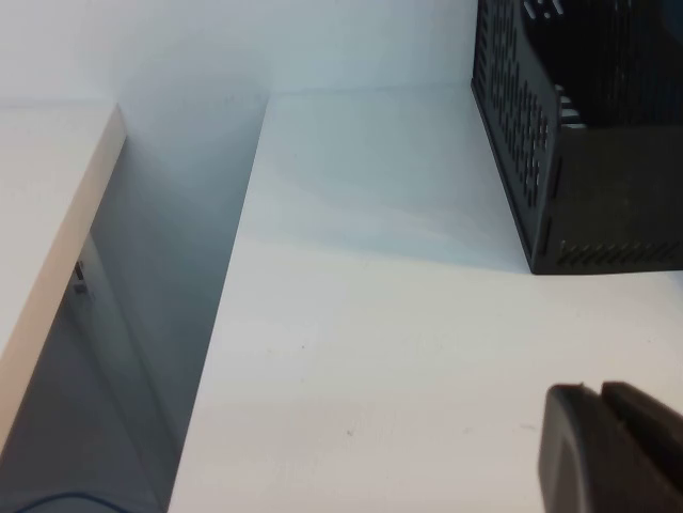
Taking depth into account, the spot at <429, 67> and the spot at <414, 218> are 20.3cm apart.
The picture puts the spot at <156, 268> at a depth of 69.3cm.
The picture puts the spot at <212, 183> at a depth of 63.0cm.
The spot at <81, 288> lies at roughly 64.9cm from the camera.
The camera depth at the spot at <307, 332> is 34.4cm.
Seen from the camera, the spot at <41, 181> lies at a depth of 48.2cm.
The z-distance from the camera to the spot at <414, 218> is 42.1cm.
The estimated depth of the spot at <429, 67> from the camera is 56.4cm.
